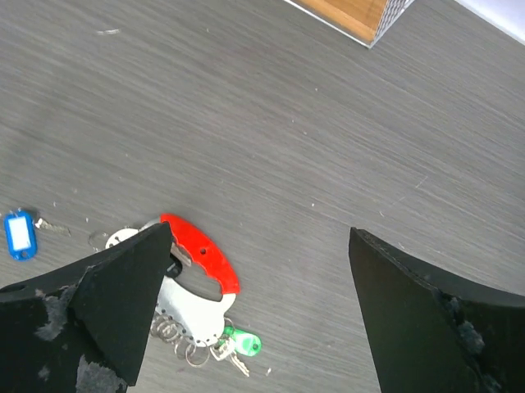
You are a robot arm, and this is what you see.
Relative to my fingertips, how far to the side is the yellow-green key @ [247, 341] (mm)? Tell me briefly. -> Approximately 15 mm to the left.
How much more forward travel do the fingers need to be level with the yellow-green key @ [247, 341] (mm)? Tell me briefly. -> 18 mm from the fingertips.
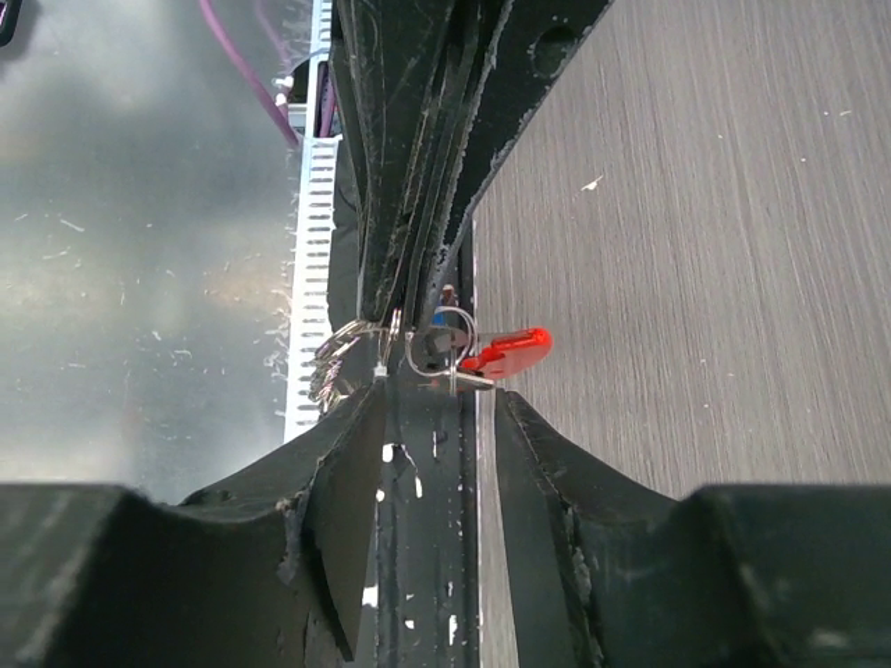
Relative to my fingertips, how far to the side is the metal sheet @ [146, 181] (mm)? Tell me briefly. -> Approximately 244 mm to the left.
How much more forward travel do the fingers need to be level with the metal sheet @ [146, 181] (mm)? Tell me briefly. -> 295 mm from the fingertips.
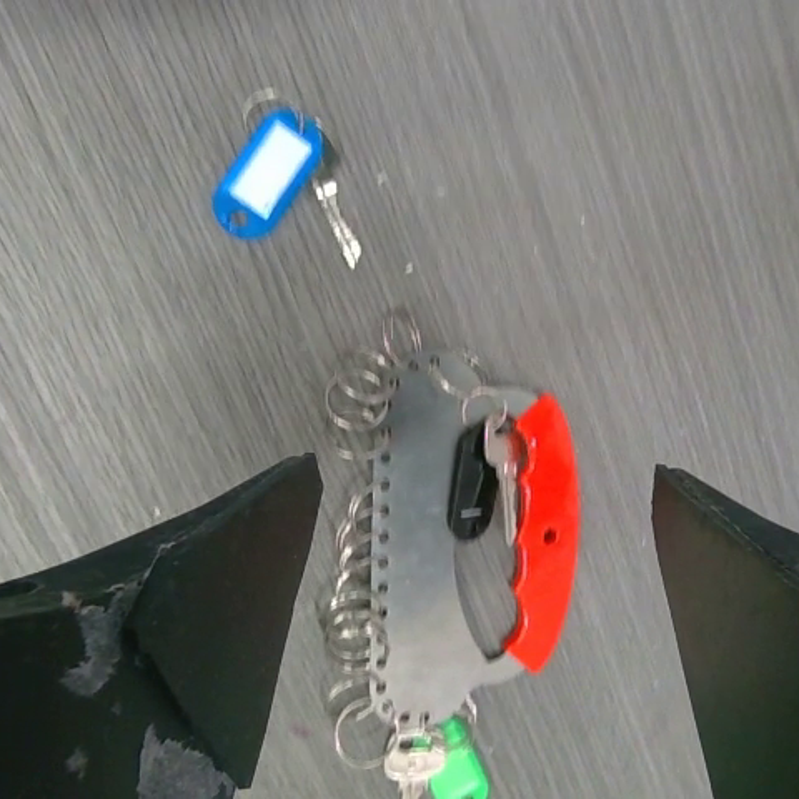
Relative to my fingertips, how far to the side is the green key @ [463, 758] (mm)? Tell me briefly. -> Approximately 10 mm to the left.
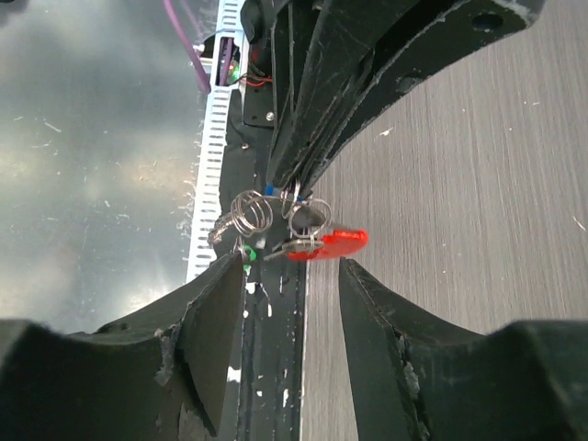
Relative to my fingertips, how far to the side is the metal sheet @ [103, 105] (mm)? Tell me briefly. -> Approximately 240 mm to the left.
